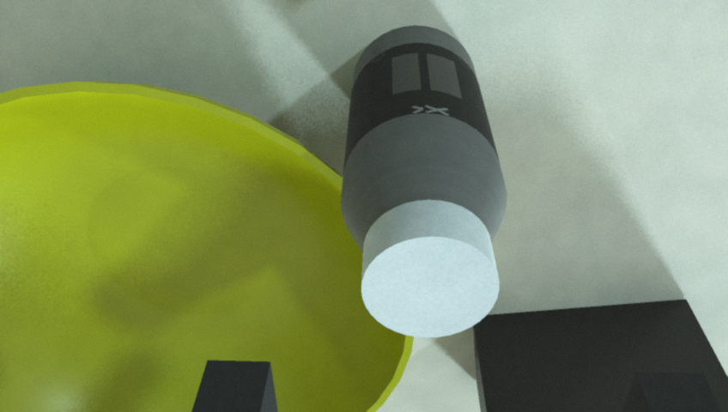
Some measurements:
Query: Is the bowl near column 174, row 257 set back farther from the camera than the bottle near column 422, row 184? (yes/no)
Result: yes
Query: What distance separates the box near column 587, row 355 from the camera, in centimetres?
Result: The box near column 587, row 355 sits 26.1 centimetres from the camera.
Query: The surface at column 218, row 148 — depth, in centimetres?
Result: In this image, the depth of the surface at column 218, row 148 is roughly 23.3 centimetres.
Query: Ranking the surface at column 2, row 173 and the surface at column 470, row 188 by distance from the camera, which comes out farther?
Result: Checking the surface at column 2, row 173 against the surface at column 470, row 188, the farther from the camera turns out to be the surface at column 2, row 173.
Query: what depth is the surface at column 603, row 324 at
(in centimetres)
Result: The camera is separated from the surface at column 603, row 324 by 27.3 centimetres.
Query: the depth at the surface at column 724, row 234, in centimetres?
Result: The surface at column 724, row 234 has a depth from the camera of 25.8 centimetres.
